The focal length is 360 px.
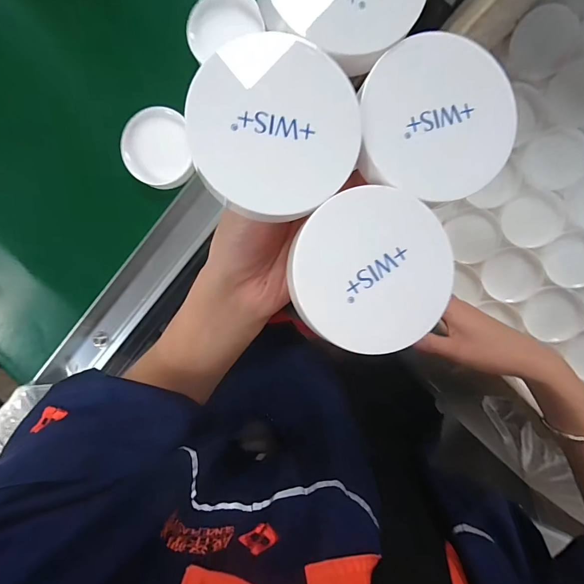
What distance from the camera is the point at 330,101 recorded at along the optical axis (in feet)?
0.539

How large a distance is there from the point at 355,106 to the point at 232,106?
0.055 m

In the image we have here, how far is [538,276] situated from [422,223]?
44.2 cm

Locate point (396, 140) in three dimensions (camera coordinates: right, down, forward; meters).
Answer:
(0.049, -0.070, 0.172)

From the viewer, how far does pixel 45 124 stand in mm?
545

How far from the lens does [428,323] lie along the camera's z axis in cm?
17.3

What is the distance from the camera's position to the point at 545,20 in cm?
46.4

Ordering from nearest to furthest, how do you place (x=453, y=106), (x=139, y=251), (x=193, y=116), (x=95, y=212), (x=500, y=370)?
(x=193, y=116)
(x=453, y=106)
(x=500, y=370)
(x=139, y=251)
(x=95, y=212)

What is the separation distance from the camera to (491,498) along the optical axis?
0.272 metres

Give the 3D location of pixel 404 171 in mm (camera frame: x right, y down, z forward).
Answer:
(52, -56, 172)

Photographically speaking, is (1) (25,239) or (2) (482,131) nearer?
(2) (482,131)

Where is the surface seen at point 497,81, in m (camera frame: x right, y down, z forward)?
(0.097, -0.099, 0.178)

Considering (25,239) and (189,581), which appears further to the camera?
(25,239)

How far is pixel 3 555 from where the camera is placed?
143 mm

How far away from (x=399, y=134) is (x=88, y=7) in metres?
0.640

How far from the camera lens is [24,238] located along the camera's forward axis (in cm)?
52.2

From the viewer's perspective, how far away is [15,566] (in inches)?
5.60

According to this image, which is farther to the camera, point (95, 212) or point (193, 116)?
point (95, 212)

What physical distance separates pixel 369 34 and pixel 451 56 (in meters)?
0.040

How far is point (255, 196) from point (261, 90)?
0.045 meters

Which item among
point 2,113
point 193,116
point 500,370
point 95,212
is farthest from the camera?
point 95,212

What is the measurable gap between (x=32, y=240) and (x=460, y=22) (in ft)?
1.961

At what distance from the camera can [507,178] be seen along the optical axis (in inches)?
20.58
